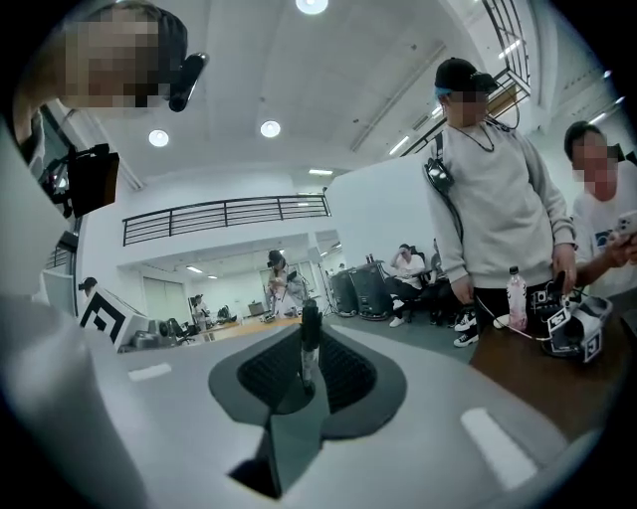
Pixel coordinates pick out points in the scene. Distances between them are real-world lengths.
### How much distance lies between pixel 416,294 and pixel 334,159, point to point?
about 5.4 meters

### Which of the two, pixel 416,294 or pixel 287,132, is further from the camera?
pixel 287,132

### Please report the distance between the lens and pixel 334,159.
about 5.3 meters

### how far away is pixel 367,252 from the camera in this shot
about 3.3 meters

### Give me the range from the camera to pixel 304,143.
about 4.7 meters

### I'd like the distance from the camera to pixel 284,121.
about 3.7 meters

